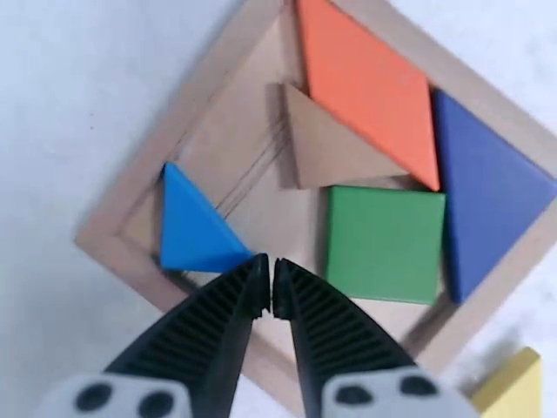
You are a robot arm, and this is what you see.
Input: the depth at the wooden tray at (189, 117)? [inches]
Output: 4.9 inches or so.
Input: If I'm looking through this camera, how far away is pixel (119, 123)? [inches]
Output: That's 5.1 inches.
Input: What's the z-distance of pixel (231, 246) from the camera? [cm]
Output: It's roughly 12.6 centimetres from the lens.
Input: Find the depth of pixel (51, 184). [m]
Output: Depth: 0.133 metres.
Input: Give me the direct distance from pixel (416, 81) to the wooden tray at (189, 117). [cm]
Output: I'd say 7.1 centimetres.
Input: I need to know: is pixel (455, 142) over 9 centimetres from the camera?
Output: Yes
